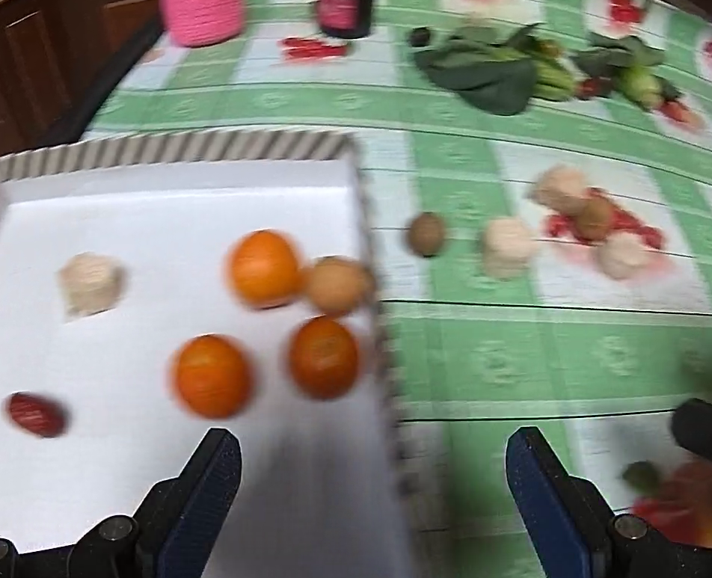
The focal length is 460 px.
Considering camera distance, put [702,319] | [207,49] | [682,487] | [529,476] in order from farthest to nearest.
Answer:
[207,49] → [702,319] → [682,487] → [529,476]

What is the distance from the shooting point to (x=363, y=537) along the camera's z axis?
150 mm

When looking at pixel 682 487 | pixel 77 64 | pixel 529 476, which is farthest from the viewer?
pixel 77 64

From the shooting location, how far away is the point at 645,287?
9.15 inches

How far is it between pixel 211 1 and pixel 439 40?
218 millimetres

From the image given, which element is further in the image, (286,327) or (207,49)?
(207,49)

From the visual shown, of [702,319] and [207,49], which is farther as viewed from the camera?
[207,49]

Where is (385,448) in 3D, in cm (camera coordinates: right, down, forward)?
(1.1, 6.2, 17.1)

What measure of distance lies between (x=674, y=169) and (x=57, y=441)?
0.457 metres

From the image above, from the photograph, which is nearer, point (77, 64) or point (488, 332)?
point (488, 332)

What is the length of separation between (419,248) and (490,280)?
0.040 meters

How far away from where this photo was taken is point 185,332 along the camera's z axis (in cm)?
19.4

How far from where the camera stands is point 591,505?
0.247 feet

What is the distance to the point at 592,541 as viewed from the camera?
0.064m

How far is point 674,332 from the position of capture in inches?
8.48

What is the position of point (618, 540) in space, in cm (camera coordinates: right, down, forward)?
(4.7, 4.5, 6.4)

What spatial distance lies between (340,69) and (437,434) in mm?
300

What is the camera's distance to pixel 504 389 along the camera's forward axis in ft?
0.629

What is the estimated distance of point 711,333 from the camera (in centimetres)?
21.6

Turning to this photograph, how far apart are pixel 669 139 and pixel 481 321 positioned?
12.29 inches

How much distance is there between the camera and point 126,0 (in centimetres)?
96.9

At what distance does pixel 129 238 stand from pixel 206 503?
0.574 ft

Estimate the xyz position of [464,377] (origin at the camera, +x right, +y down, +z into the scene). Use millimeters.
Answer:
(47, 38, 194)
